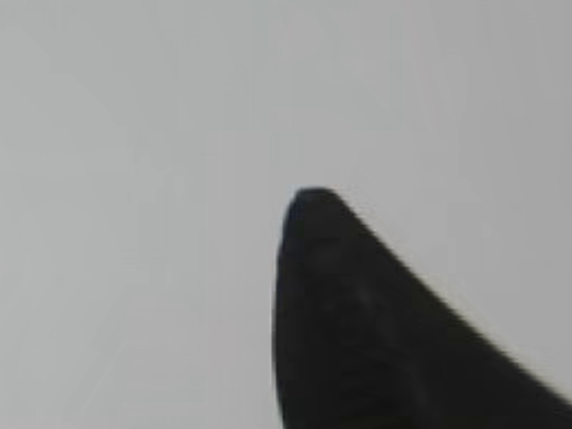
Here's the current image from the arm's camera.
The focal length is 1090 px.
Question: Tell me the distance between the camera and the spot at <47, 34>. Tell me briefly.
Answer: Around 40.0 centimetres.

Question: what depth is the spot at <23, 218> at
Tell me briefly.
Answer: Maybe 36.1 centimetres.

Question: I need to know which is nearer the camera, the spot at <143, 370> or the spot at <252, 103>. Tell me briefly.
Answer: The spot at <143, 370> sits closer.

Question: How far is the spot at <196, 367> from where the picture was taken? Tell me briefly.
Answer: 34.5 centimetres.

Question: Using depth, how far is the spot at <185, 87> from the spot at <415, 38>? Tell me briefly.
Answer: Around 9.1 centimetres, point to point.

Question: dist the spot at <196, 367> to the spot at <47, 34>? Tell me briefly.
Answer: Roughly 14.0 centimetres in a straight line.

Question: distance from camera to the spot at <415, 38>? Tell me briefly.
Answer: 42.2 centimetres or so.

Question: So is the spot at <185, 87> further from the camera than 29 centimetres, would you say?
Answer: Yes

